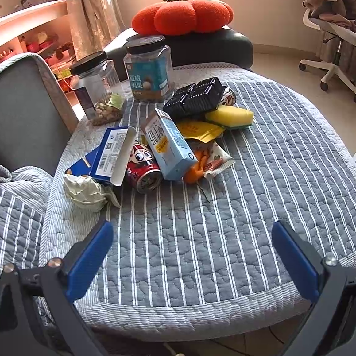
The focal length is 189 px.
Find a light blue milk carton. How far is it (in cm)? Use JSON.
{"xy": [168, 143], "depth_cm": 27.9}
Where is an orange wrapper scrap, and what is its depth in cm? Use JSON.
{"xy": [196, 169], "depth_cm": 30.3}
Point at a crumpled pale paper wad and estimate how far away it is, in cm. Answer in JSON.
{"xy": [84, 190], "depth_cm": 23.7}
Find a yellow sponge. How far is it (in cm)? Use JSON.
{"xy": [233, 116], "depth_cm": 31.7}
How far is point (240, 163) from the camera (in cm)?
32.5
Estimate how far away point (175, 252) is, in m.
0.238
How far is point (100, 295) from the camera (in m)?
0.197
